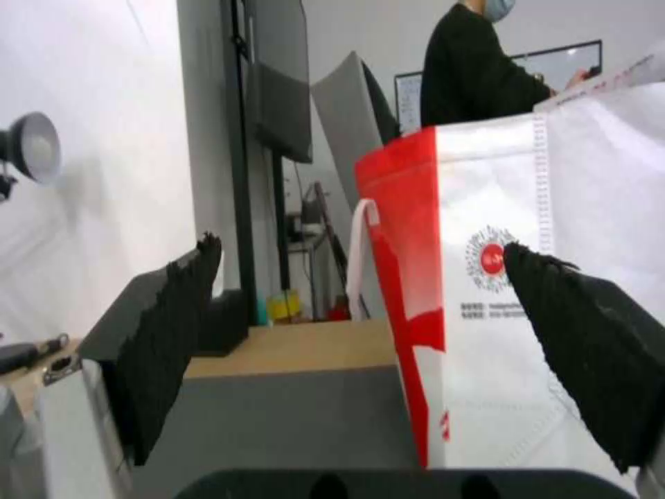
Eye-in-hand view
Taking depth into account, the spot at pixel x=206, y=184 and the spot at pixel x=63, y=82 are 43.9 centimeters apart.
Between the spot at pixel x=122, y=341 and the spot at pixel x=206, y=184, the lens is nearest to the spot at pixel x=122, y=341.
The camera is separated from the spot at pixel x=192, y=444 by 48.7 centimeters.
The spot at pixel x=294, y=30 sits 134.0 centimeters from the camera.
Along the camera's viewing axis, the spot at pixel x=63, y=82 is 93.9 centimeters out.
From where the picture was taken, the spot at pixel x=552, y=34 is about 266.1 centimeters away.
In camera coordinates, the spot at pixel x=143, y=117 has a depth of 92.5 centimeters.
